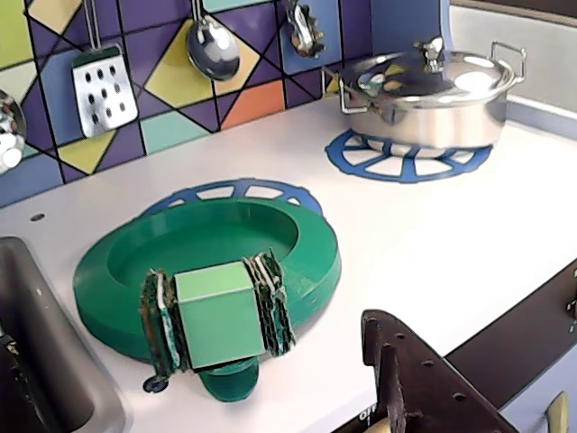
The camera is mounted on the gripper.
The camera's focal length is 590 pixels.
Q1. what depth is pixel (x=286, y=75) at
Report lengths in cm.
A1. About 45.5 cm

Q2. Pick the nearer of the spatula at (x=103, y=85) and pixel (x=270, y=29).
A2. The spatula at (x=103, y=85)

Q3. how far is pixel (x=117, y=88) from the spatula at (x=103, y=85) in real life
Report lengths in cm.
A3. About 1.2 cm

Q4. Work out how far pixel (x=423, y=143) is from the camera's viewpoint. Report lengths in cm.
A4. About 34.0 cm

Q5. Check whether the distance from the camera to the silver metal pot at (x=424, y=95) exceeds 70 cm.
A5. No

